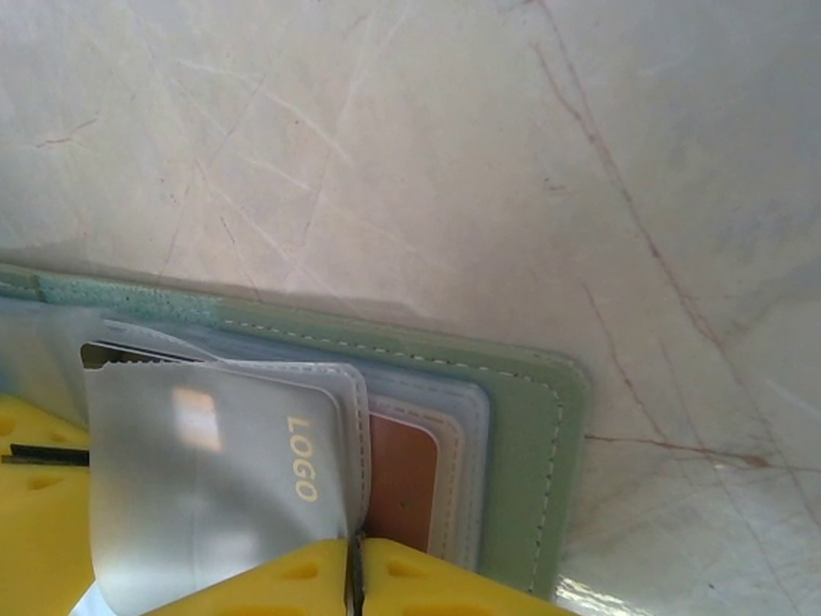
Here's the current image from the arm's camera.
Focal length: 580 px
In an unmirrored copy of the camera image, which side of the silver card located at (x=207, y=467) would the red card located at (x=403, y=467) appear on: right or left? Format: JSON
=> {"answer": "right"}
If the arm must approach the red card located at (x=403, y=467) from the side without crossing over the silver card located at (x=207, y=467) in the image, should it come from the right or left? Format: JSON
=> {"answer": "right"}
